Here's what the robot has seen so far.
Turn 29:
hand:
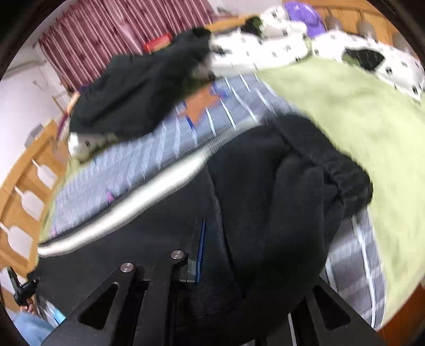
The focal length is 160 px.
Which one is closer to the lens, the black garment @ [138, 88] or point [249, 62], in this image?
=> From the camera's viewpoint, the closer of the black garment @ [138, 88] and point [249, 62] is the black garment @ [138, 88].
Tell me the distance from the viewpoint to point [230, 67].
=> The range from the camera to point [230, 67] is 0.479 m.
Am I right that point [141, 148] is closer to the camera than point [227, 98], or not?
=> no
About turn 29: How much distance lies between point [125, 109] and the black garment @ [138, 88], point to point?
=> The distance of point [125, 109] from the black garment @ [138, 88] is about 0.076 m.
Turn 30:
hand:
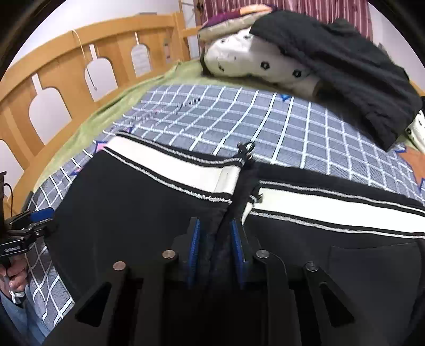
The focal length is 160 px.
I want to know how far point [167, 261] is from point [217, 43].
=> The actual distance between point [167, 261] and point [217, 43] is close to 0.613 m.
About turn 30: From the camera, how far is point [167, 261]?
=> Looking through the camera, point [167, 261] is about 0.074 m away.
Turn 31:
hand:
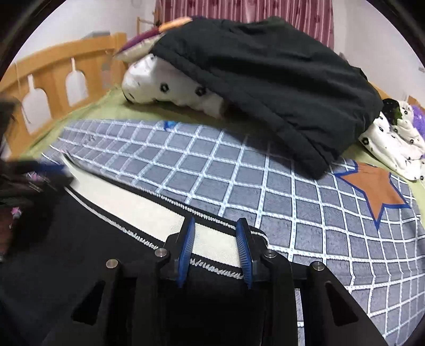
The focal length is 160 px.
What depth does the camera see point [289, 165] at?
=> The depth of point [289, 165] is 0.239 m.
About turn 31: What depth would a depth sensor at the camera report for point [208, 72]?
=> Relative to the camera, point [208, 72] sits at a depth of 0.241 m.
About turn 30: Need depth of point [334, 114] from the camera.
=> In camera coordinates, point [334, 114] has a depth of 0.280 m.
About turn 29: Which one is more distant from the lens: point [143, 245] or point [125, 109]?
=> Of point [143, 245] and point [125, 109], the more distant from the viewpoint is point [125, 109].
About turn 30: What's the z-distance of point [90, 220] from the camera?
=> Point [90, 220] lies at roughly 0.162 m from the camera.
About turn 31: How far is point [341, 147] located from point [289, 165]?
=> The distance from point [341, 147] to point [289, 165] is 0.098 m.
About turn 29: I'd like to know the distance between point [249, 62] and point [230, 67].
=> The segment joining point [249, 62] and point [230, 67] has a length of 0.072 m.
